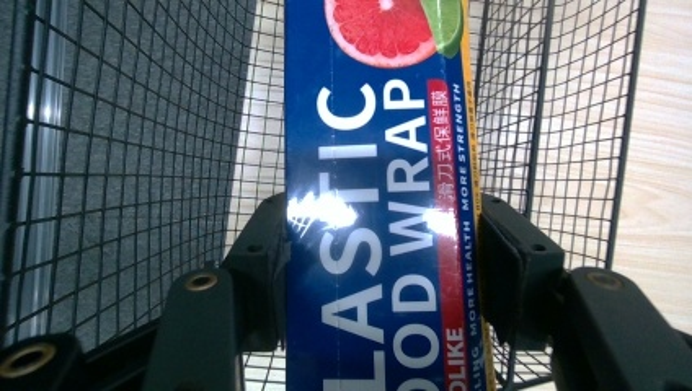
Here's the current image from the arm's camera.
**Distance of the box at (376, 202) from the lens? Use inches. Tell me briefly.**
Its depth is about 3.3 inches.

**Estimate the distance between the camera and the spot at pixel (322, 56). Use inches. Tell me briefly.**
Its depth is about 3.6 inches.

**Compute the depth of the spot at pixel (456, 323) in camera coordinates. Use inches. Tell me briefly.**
Roughly 3.1 inches from the viewpoint.

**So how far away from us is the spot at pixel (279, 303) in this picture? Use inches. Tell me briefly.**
3.0 inches or so.

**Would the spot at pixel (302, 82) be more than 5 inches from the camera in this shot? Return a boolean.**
False

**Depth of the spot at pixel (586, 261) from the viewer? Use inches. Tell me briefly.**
That's 13.3 inches.

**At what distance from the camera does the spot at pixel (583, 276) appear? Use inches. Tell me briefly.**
Around 2.6 inches.

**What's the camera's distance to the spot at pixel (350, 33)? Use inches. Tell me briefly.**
It's 3.6 inches away.

